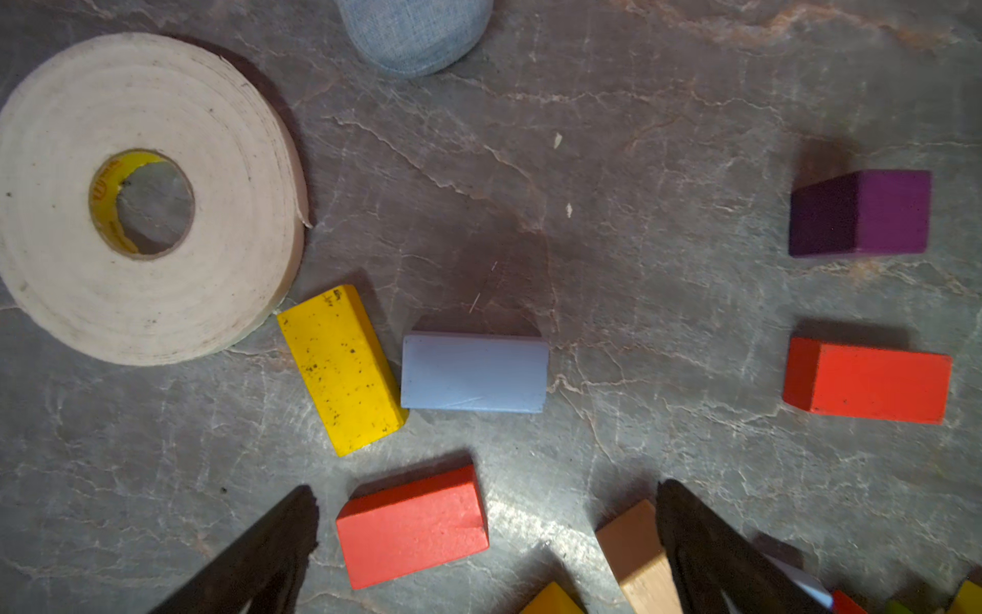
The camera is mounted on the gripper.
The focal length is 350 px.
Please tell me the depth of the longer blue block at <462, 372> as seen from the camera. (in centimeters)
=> 14.2 centimeters
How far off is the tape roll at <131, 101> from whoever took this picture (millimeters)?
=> 137 millimeters
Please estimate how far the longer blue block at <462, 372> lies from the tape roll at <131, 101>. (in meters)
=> 0.166 meters
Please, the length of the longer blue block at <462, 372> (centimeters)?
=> 5.9 centimeters
